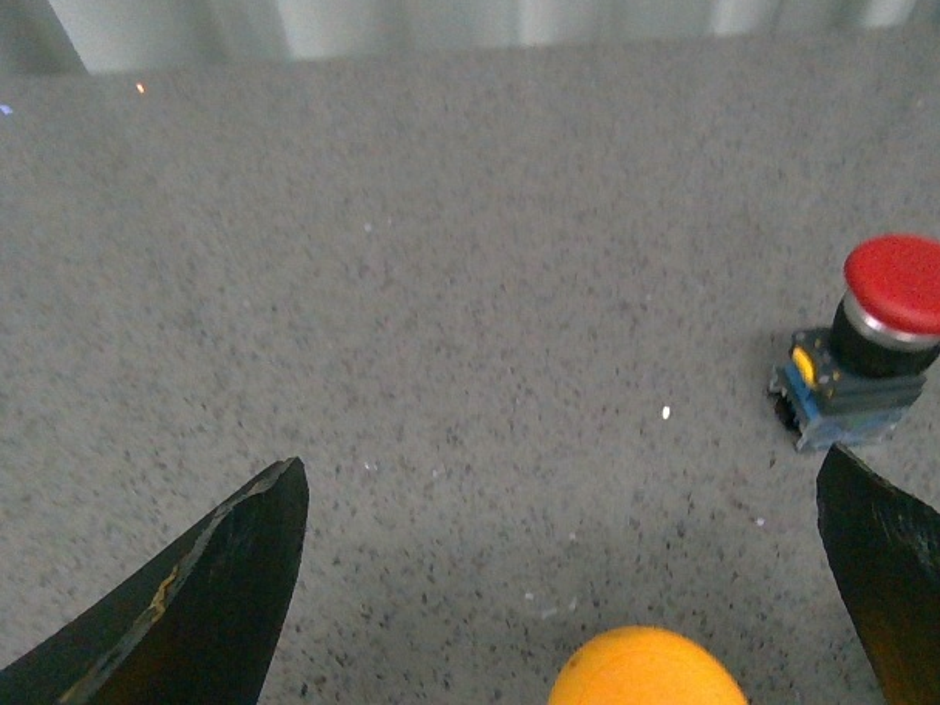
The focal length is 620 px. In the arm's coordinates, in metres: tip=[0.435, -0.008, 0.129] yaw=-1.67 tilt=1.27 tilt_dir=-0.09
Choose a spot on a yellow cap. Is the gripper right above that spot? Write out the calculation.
Yellow cap: at (626, 665)
Where the gripper would land: (530, 656)
Error right in the image ~ 0.015 m
Error up in the image ~ -0.021 m
Image right, in the arm's axes = (cos(yaw), sin(yaw)) = (cos(-1.67), sin(-1.67)) = (-0.099, -0.995)
Image up, in the arm's axes = (-sin(yaw), cos(yaw)) = (0.995, -0.099)
Move = error right * image right + error up * image up = 0.015 * (-0.099, -0.995) + (-0.021) * (0.995, -0.099) = (-0.022, -0.013) m
Target = tip + move = (0.435, -0.008) + (-0.022, -0.013) = (0.413, -0.021) m
Length of the move = sqrt((-0.022)**2 + (-0.013)**2) = 0.026 m
Lined up (within 0.02 m)? 0.026 >= 0.02, so no
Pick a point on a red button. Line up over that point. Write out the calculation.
Red button: at (916, 283)
Where the gripper would land: (530, 656)
Error right in the image ~ 0.107 m
Error up in the image ~ 0.074 m
Image right, in the arm's axes = (cos(yaw), sin(yaw)) = (cos(-1.67), sin(-1.67)) = (-0.099, -0.995)
Image up, in the arm's axes = (-sin(yaw), cos(yaw)) = (0.995, -0.099)
Move = error right * image right + error up * image up = 0.107 * (-0.099, -0.995) + 0.074 * (0.995, -0.099) = (0.063, -0.114) m
Target = tip + move = (0.435, -0.008) + (0.063, -0.114) = (0.498, -0.122) m
Length of the move = sqrt(0.063**2 + (-0.114)**2) = 0.130 m
Lined up before the move (within 0.02 m)? 0.130 >= 0.02, so no
